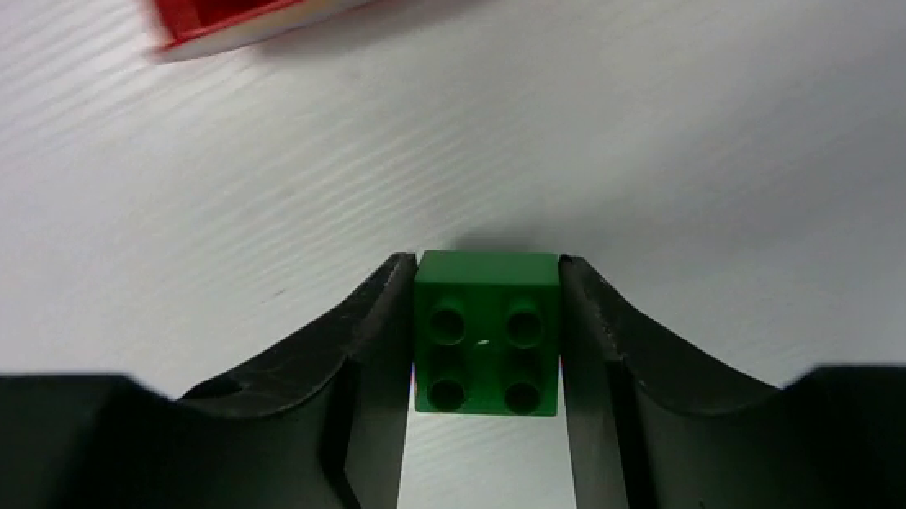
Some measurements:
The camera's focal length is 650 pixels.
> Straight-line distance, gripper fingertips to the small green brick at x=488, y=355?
2.0 centimeters
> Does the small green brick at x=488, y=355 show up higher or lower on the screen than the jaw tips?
lower
